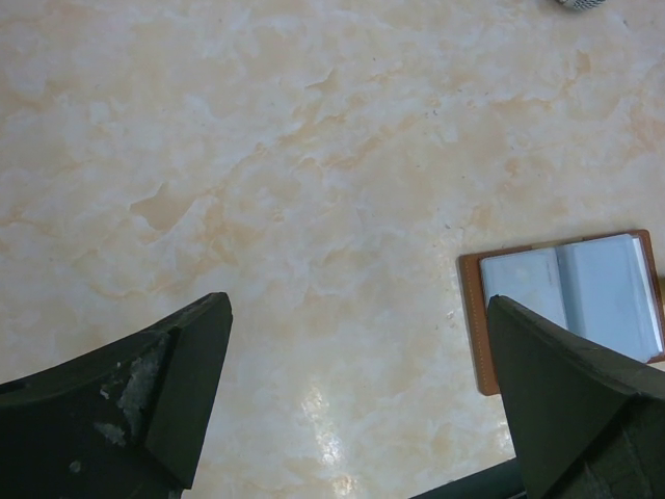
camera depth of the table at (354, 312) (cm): 32.0
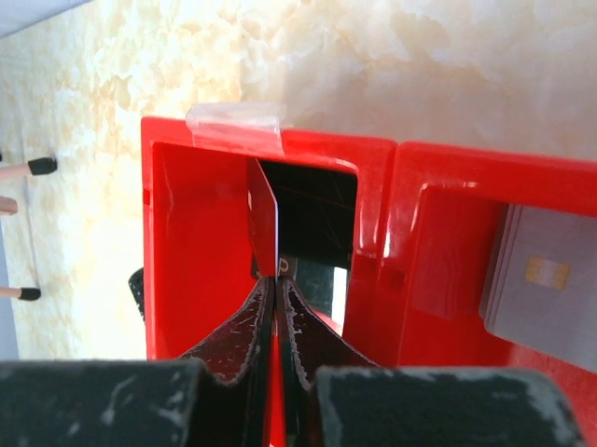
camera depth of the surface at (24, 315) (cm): 65.4
